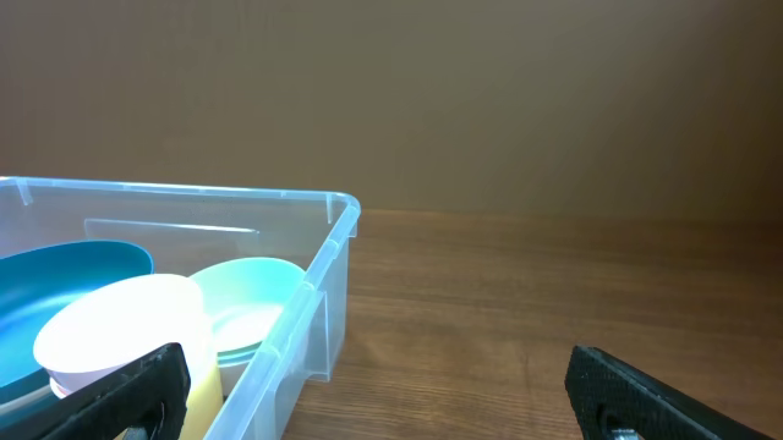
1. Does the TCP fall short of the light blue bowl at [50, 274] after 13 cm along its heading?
Yep.
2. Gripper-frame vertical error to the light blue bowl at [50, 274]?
It's 13.3 cm down.
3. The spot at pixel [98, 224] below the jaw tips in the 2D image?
Nope.
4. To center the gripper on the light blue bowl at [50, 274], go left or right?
That's left.
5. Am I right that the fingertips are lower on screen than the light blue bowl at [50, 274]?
Yep.
